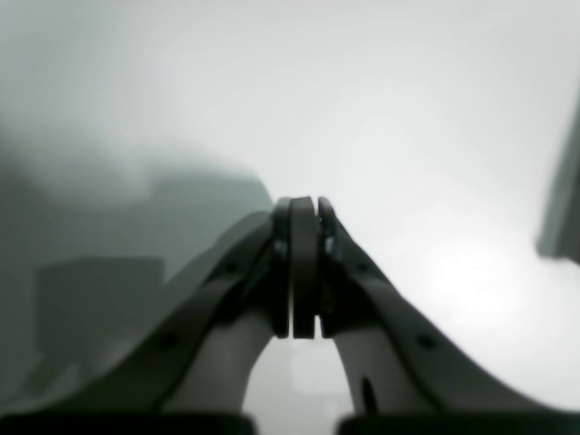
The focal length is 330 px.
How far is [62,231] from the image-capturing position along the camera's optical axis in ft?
0.426

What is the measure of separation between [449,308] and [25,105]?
188 millimetres

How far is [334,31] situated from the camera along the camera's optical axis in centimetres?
13.0

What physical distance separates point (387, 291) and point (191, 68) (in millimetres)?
109

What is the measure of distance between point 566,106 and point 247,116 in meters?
0.132

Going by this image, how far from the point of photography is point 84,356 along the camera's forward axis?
0.134m

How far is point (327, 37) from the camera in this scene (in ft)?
0.427

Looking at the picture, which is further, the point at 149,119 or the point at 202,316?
the point at 149,119

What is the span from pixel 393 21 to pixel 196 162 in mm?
97

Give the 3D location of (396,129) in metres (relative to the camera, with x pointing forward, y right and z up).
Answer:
(0.132, 0.043, 0.036)

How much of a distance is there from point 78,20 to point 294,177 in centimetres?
10.0

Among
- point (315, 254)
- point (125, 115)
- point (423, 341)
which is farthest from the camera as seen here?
point (125, 115)

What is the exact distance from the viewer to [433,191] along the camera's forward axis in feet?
0.439

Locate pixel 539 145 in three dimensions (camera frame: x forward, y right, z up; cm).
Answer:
(13.4, 10.5, 3.0)

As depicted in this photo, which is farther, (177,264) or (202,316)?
(177,264)

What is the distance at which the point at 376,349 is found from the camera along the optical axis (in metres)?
0.069

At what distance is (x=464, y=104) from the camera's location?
13.2cm

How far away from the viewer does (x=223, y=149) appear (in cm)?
12.9

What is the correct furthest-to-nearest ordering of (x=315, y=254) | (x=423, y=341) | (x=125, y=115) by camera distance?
(x=125, y=115) > (x=315, y=254) > (x=423, y=341)

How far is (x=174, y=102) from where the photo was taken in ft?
0.419

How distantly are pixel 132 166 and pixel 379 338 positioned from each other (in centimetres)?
10.9

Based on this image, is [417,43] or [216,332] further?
[417,43]

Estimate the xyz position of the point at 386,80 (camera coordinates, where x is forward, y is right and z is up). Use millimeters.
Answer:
(131, 39, 55)
